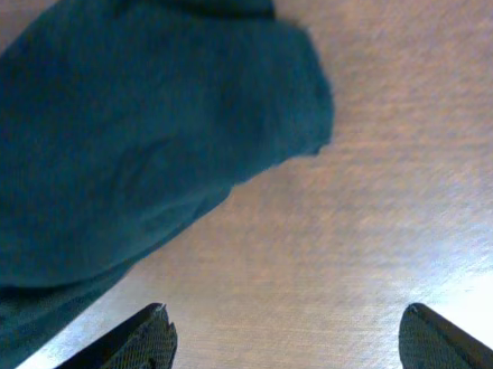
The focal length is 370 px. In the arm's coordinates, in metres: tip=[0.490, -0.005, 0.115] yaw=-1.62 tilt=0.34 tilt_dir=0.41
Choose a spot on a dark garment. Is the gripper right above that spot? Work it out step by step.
Dark garment: at (155, 94)
Where the gripper would land: (317, 223)
Gap right in the image ~ -0.093 m
Gap up in the image ~ 0.074 m
Image right, in the arm's axes = (cos(yaw), sin(yaw)) = (cos(-1.62), sin(-1.62)) = (-0.049, -0.999)
Image up, in the arm's axes = (-sin(yaw), cos(yaw)) = (0.999, -0.049)
Move = gap right * image right + gap up * image up = -0.093 * (-0.049, -0.999) + 0.074 * (0.999, -0.049) = (0.078, 0.089) m
Target = tip + move = (0.490, -0.005) + (0.078, 0.089) = (0.568, 0.084) m
Length of the move = sqrt(0.078**2 + 0.089**2) = 0.118 m
Lined up (within 0.02 m)? 0.118 >= 0.02, so no
